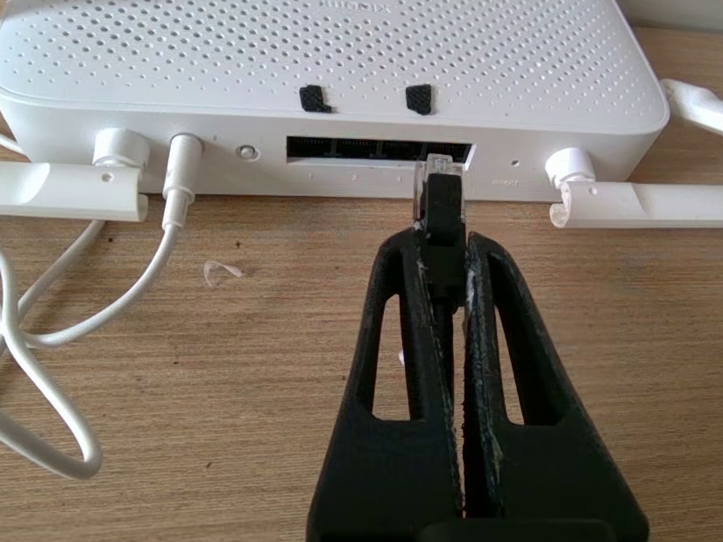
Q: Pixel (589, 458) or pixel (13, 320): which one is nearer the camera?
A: pixel (589, 458)
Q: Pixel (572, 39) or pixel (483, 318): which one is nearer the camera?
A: pixel (483, 318)
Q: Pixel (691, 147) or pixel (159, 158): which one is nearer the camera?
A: pixel (159, 158)
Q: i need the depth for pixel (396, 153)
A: 6.8in
